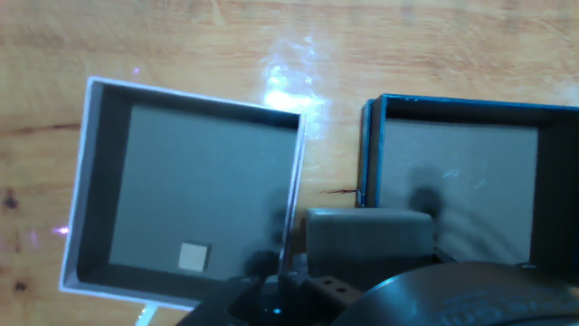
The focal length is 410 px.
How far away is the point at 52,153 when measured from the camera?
350mm

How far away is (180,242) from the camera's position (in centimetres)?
34.6

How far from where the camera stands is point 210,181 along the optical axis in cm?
34.6

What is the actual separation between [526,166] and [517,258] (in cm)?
7.9

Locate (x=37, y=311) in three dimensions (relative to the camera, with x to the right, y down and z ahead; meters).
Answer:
(-0.222, 0.127, 0.353)

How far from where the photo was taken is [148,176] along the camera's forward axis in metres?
0.344

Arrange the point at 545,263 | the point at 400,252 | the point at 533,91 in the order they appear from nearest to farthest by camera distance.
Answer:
the point at 400,252 → the point at 545,263 → the point at 533,91

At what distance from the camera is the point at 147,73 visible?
0.350 meters

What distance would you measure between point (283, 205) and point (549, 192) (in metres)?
0.213

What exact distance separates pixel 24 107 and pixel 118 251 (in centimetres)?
14.7

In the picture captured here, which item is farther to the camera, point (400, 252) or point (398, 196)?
point (398, 196)

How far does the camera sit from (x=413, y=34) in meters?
0.352

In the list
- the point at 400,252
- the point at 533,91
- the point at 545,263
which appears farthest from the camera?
the point at 533,91

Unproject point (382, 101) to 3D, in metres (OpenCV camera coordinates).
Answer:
(0.059, -0.043, 0.278)

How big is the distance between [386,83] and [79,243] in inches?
10.56

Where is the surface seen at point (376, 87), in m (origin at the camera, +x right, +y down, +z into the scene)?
(0.070, -0.067, 0.353)

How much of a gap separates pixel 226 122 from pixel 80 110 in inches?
4.95

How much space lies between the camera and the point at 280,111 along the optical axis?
0.915 feet

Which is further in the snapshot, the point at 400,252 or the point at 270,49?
the point at 270,49

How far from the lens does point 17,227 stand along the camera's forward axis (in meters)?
0.352

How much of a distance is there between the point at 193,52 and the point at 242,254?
6.96 inches

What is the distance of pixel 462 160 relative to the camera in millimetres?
347

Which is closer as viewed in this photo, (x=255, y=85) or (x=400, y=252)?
(x=400, y=252)
